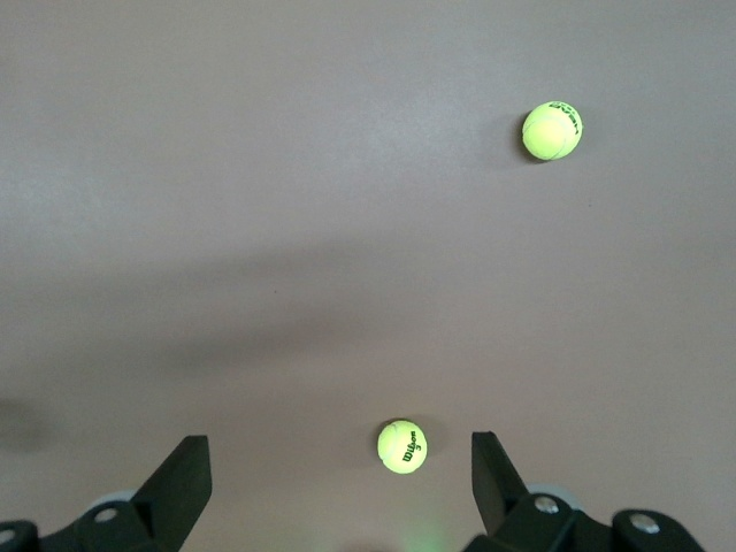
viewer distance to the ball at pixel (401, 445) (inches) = 23
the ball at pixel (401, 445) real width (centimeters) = 7
